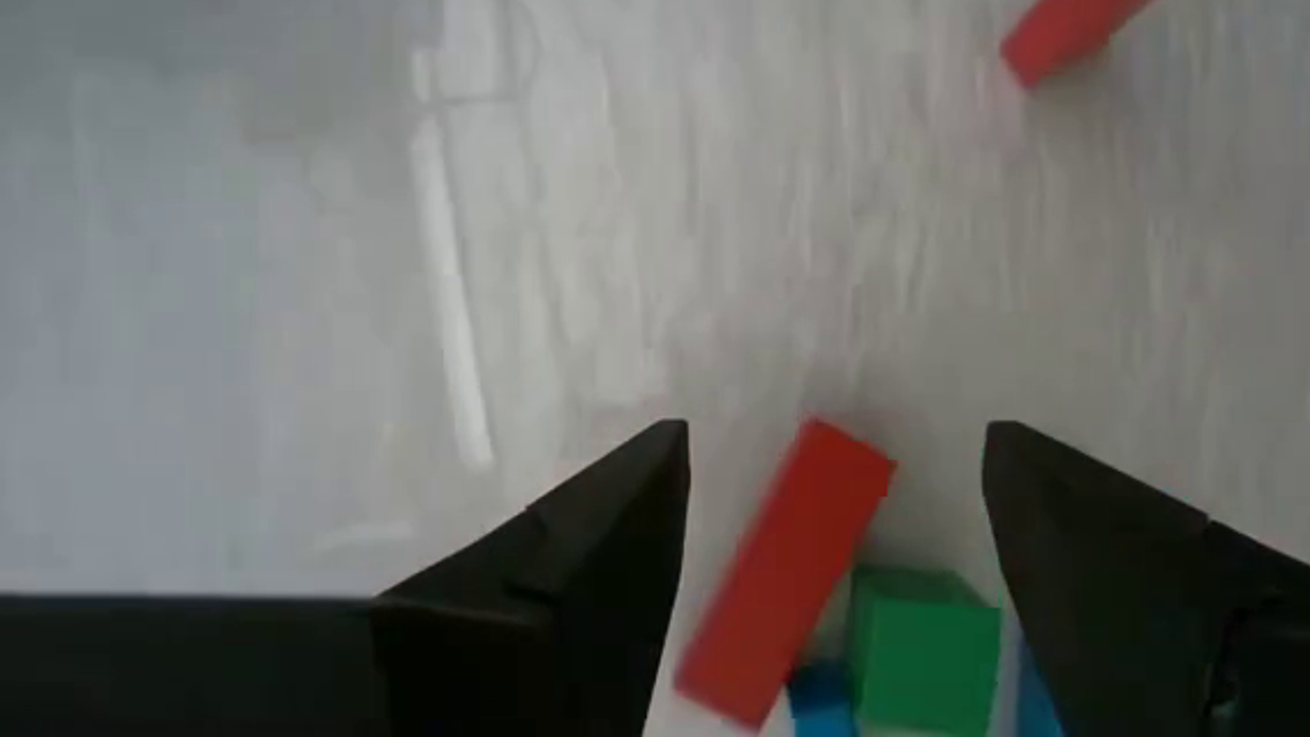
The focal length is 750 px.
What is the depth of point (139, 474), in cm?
19.7
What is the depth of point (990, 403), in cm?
20.2
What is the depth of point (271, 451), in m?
0.198
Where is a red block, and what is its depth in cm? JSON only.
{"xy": [793, 562], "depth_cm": 17.9}
